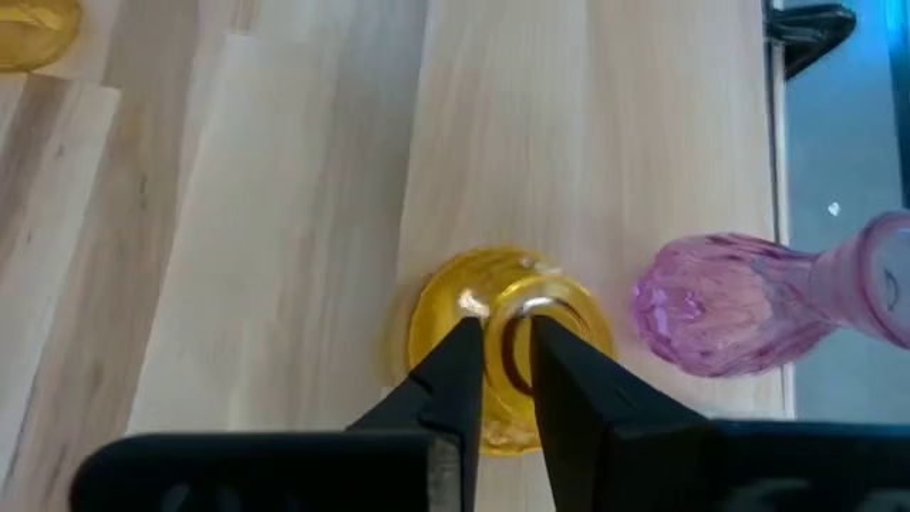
How far do I shift left or right to line up with the small amber vase near column 23, row 34? Left 23.1 cm
How far in front of the end effector tip, along its axis, is the ribbed pink vase near column 741, row 300? 4.9 cm
In the picture from the camera on the wrist, what's the up/down difference between the small amber vase near column 23, row 34 and the gripper's direction line? Up 7.9 cm
how far left or right do the fingers have to go to be in line with the ribbed pink vase near column 741, row 300 Right 8.7 cm
Robot, how far forward along the gripper's axis is the small amber vase near column 23, row 34 from your fingertips? 15.6 cm
